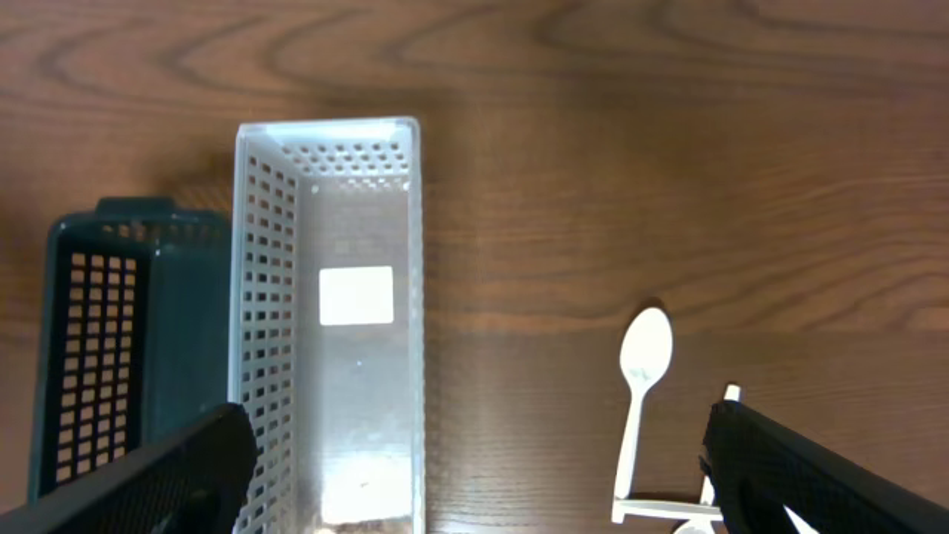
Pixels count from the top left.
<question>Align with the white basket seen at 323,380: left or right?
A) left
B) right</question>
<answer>A</answer>
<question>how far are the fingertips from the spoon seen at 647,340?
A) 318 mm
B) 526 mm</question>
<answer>A</answer>
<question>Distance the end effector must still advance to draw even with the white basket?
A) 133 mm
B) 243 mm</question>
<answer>B</answer>
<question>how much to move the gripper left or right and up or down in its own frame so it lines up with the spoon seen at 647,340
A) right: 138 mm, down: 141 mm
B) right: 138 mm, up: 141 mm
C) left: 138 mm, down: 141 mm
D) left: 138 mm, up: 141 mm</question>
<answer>A</answer>
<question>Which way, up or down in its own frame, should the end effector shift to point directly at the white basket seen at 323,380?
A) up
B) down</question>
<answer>B</answer>
